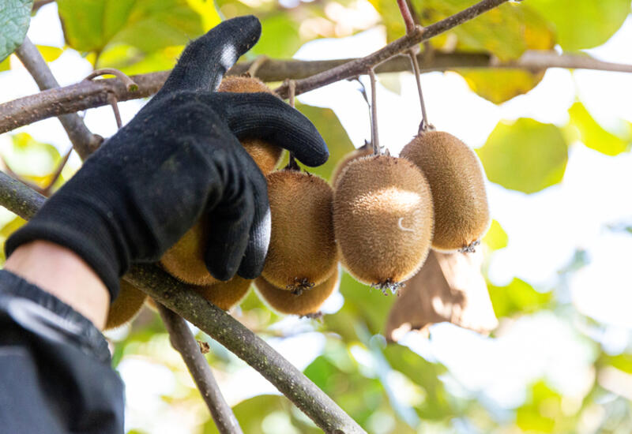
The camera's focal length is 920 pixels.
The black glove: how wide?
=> 10.6 cm
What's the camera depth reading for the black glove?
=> 47.3 cm
